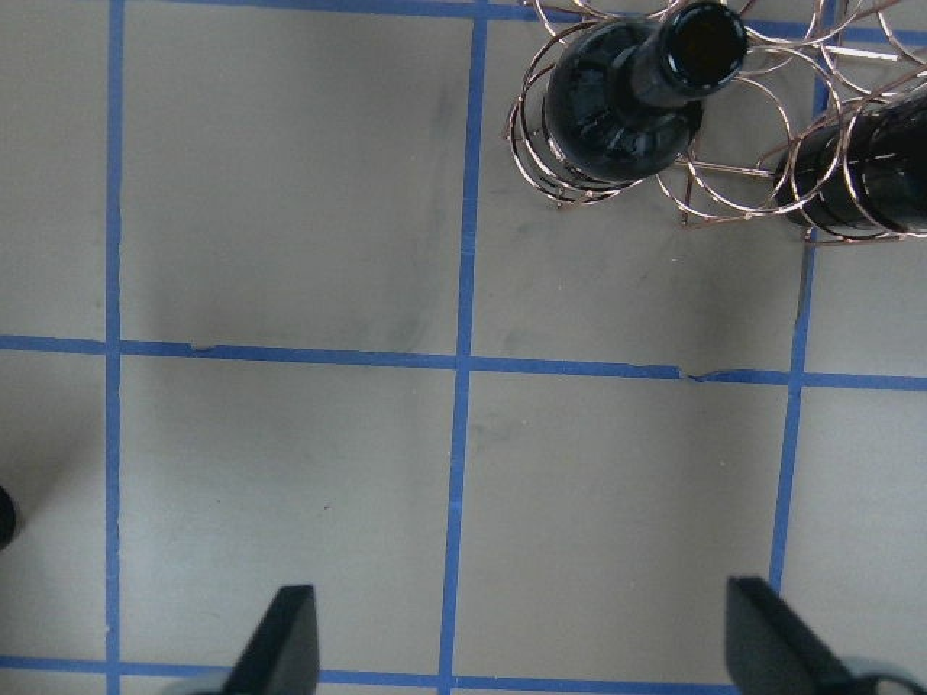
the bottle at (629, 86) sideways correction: right: 5.0 centimeters
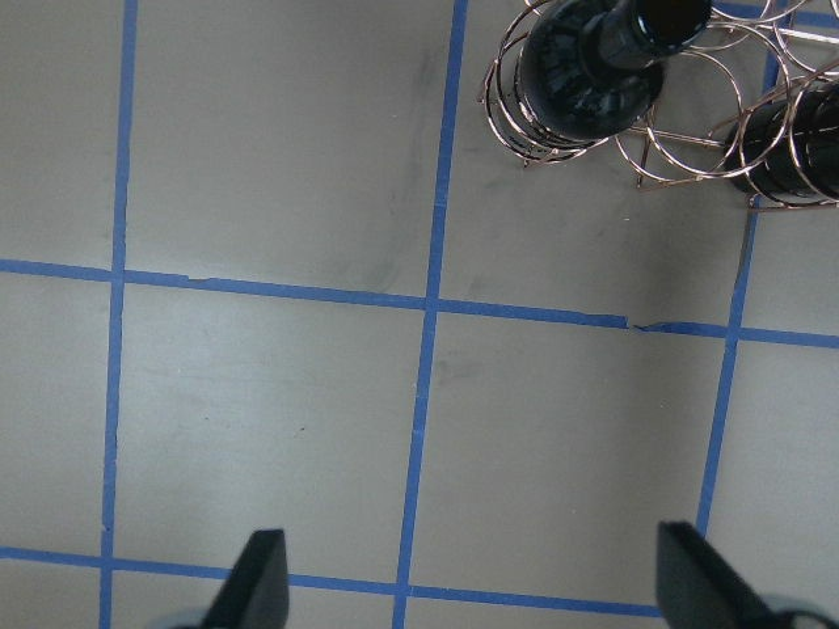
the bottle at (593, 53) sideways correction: right: 6.1 centimeters
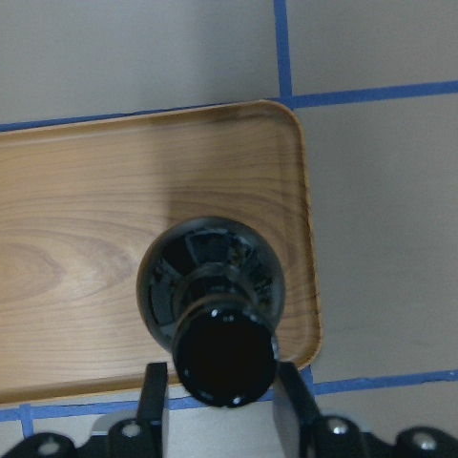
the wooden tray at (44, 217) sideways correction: left: 12.9 centimeters
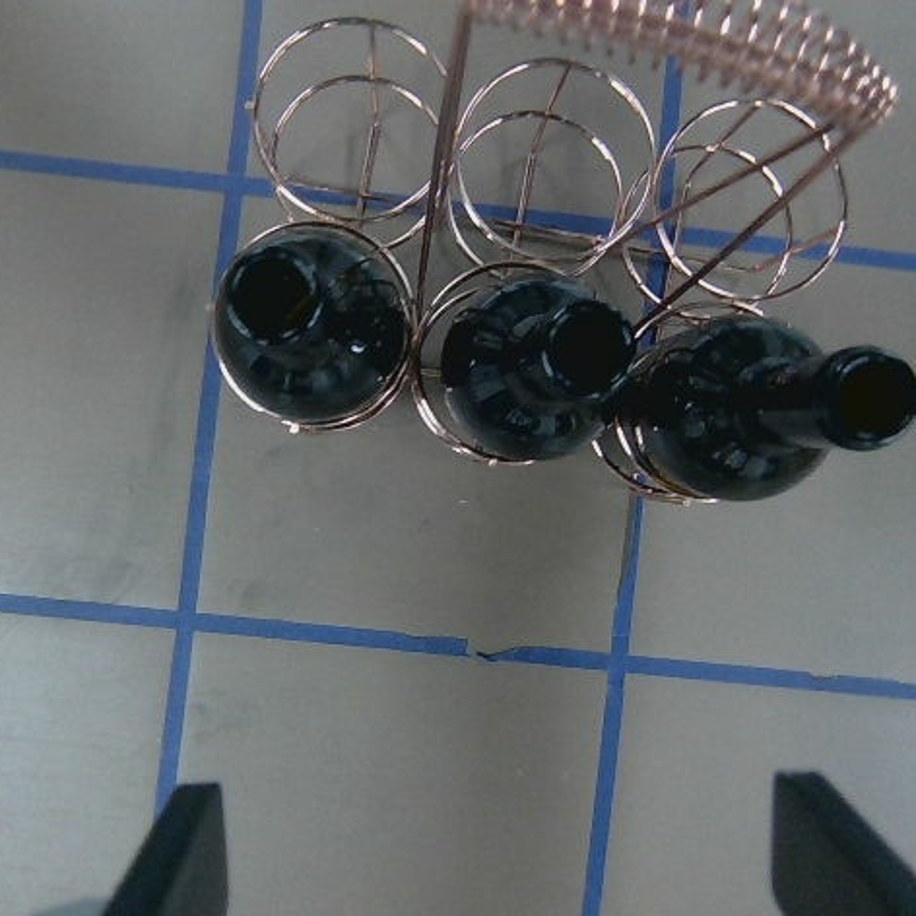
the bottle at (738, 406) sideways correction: right: 9.7 centimeters
